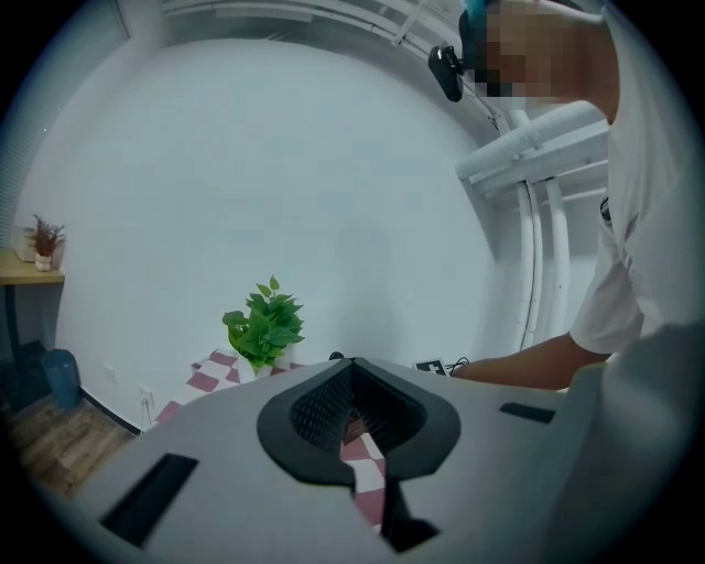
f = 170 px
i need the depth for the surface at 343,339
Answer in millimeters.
Around 648mm.
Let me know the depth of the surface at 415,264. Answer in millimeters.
Around 751mm.
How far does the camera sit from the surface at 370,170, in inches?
Around 26.1in.
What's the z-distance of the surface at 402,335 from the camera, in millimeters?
Around 741mm.
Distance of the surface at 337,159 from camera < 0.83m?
Yes.
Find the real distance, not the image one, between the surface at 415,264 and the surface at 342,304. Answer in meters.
Around 0.393m.
